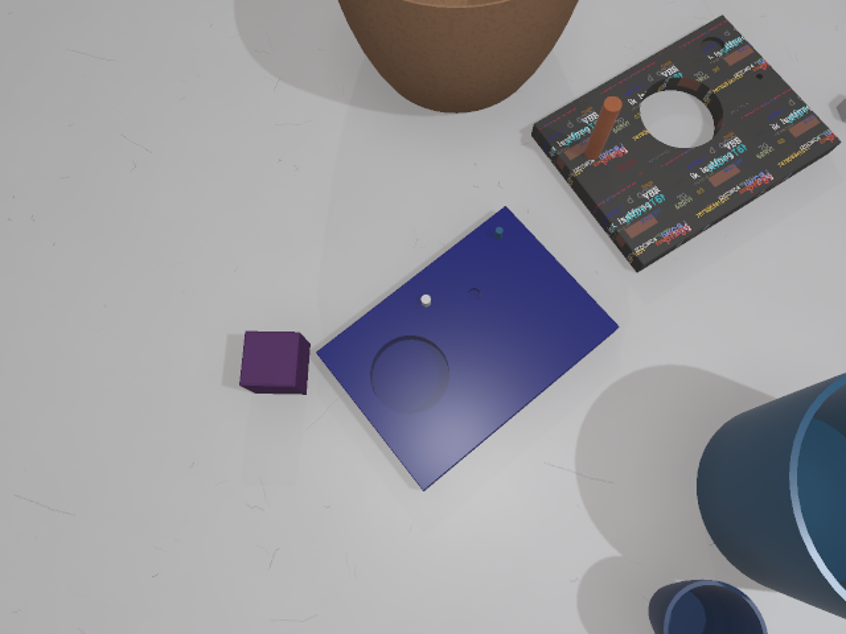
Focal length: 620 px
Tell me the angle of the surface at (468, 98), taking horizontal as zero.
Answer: 74 degrees
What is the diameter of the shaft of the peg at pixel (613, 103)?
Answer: 1.0 cm
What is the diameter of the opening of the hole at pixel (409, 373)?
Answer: 4.6 cm
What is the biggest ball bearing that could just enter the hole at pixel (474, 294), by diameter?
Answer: 0.8 cm
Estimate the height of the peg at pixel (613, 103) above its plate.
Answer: 5.2 cm
